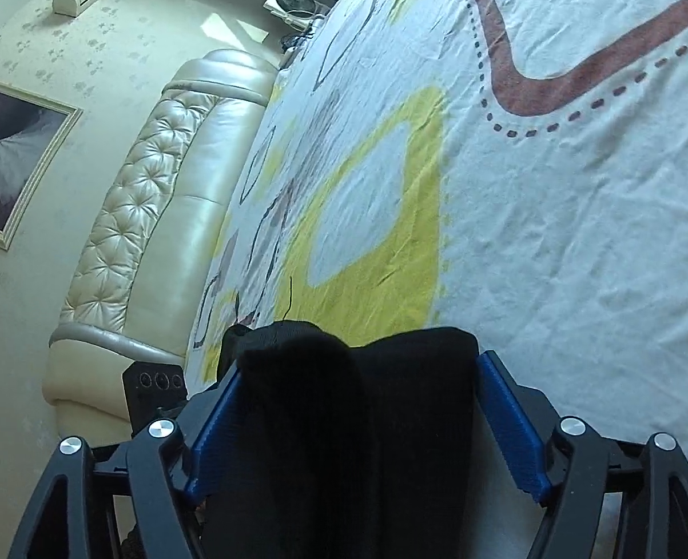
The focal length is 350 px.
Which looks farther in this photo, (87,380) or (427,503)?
(87,380)

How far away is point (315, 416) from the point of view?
110mm

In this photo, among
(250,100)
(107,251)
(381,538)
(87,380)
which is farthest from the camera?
(250,100)

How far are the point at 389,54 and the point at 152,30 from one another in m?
2.24

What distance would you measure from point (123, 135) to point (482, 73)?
180.5 centimetres

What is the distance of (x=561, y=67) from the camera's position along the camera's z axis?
11.0 centimetres

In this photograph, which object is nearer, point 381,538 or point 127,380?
point 381,538

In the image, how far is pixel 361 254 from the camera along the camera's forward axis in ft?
0.74

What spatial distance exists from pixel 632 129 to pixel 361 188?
195mm

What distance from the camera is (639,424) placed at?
6.2cm

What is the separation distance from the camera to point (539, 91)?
0.400ft

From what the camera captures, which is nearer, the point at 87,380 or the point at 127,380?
the point at 127,380

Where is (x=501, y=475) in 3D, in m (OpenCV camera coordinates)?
(0.052, 0.067, 0.096)

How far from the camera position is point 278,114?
101.5 centimetres

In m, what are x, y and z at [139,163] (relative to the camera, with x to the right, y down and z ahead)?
(-0.872, -0.477, 1.245)

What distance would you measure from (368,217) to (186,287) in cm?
107.7

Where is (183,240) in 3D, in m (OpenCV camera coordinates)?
(-0.591, -0.139, 1.188)

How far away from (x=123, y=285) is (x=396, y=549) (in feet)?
4.13

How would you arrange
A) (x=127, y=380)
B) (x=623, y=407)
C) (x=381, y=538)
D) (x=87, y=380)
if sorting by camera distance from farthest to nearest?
(x=87, y=380) → (x=127, y=380) → (x=381, y=538) → (x=623, y=407)

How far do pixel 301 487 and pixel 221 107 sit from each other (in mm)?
1641

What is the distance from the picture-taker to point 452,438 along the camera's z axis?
107mm

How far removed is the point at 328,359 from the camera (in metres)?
0.11

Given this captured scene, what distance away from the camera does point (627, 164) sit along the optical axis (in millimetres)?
81
